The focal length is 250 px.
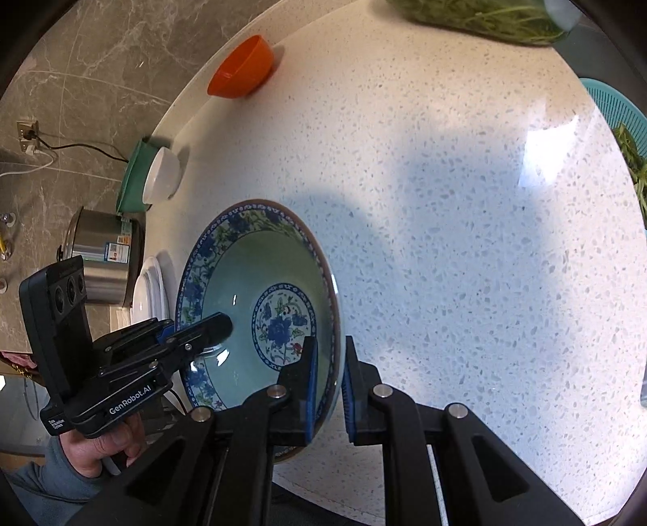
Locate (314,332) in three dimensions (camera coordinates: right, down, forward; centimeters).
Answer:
(-0.6, 3.0, 14.2)

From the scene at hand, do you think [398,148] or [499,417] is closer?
[499,417]

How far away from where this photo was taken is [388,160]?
0.143 metres

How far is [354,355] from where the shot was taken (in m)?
0.096

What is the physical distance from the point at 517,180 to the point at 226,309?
20.6 cm

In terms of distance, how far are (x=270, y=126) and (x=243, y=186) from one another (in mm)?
70

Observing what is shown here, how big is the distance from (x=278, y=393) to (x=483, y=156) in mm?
154

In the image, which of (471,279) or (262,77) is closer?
(471,279)

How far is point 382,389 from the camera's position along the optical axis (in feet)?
0.246

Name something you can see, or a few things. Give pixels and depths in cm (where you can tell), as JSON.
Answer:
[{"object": "small white bowl", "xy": [161, 175], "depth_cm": 32.5}, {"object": "large blue-and-green floral bowl", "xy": [251, 275], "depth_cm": 16.5}, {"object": "white plate", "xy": [145, 291], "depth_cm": 32.8}, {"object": "steel pot", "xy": [101, 259]}, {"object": "teal colander", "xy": [618, 117]}, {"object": "green bowl", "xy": [132, 182], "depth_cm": 38.0}]

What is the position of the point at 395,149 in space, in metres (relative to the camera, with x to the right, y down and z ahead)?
(0.046, -0.085, 0.140)

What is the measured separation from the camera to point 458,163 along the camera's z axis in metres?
0.117

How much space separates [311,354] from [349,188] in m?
0.113

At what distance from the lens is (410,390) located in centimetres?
12.6

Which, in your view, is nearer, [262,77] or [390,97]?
[390,97]

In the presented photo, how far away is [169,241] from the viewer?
35.6 centimetres

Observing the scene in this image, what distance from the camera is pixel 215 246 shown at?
0.158 metres

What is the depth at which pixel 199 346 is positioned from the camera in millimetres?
146
